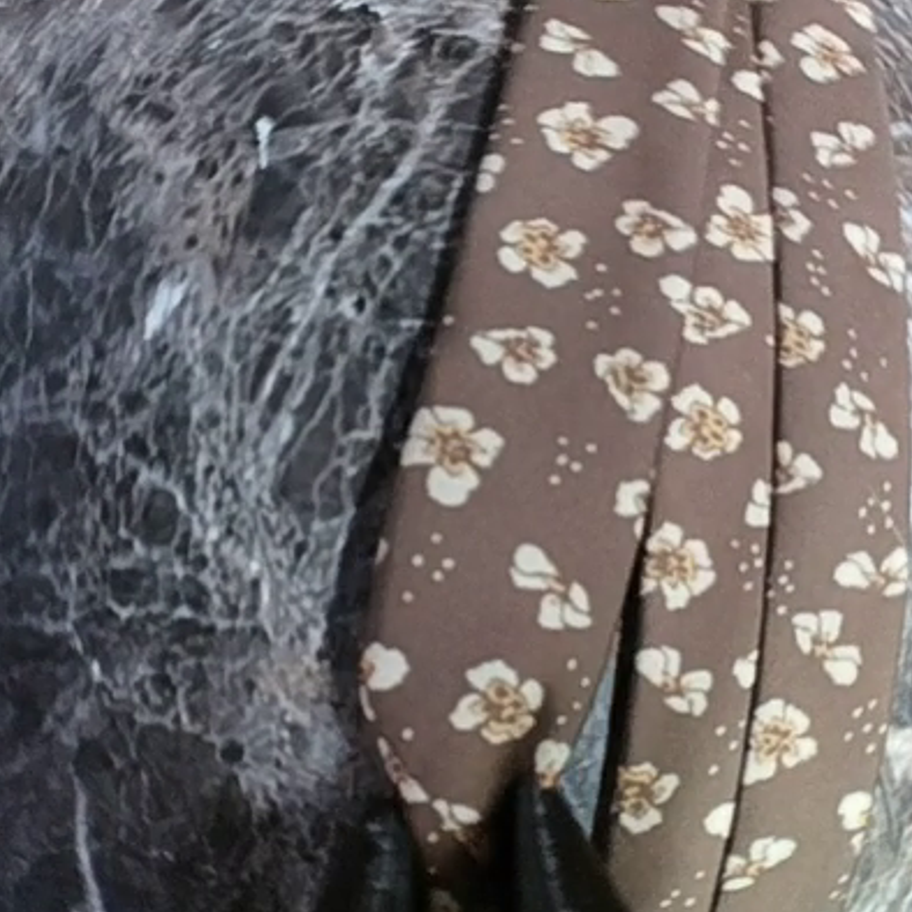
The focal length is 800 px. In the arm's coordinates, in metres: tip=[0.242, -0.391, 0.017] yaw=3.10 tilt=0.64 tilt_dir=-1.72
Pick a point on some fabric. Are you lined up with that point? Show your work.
Fabric: at (660, 424)
Spot straight below the gripper: (467, 824)
Error right in the picture ≈ 0.027 m
Error up in the picture ≈ 0.052 m
Picture right, in the arm's axes = (cos(yaw), sin(yaw)) = (cos(3.10), sin(3.10)) = (-0.999, 0.042)
Picture up, in the arm's axes = (-sin(yaw), cos(yaw)) = (-0.042, -0.999)
Move = error right × picture right + error up × picture up = 0.027 × (-0.999, 0.042) + 0.052 × (-0.042, -0.999) = (-0.029, -0.051) m
Target = tip + move = (0.242, -0.391) + (-0.029, -0.051) = (0.213, -0.442) m
Length of the move = √((-0.029)² + (-0.051)²) = 0.059 m
Lined up (within 0.02 m)? 0.059 ≥ 0.02, so no
